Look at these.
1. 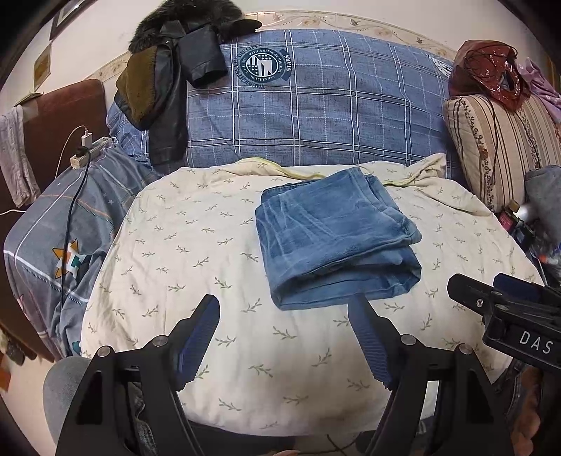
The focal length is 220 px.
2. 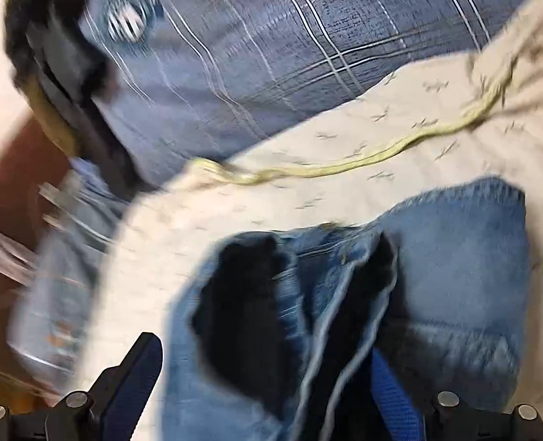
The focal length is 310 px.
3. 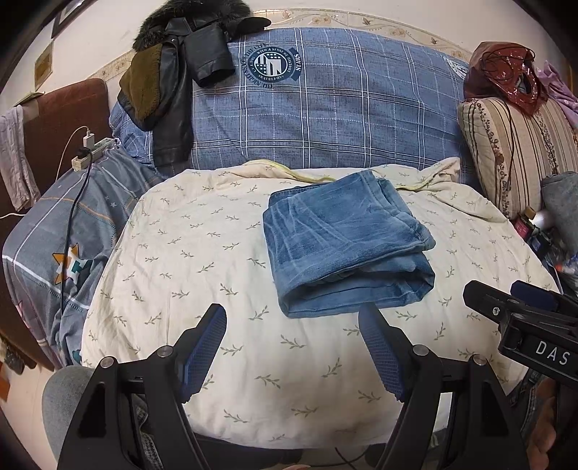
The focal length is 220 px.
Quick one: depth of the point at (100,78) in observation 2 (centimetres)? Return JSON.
{"result_cm": 46.5}

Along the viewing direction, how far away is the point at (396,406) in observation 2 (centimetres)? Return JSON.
{"result_cm": 7.7}

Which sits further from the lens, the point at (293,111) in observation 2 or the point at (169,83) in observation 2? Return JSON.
{"result": "point at (169,83) in observation 2"}

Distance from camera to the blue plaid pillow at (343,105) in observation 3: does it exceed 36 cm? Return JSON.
{"result": true}

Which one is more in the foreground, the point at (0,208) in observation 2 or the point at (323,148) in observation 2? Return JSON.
{"result": "point at (323,148) in observation 2"}

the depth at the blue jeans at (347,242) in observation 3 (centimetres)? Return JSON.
{"result_cm": 23.6}

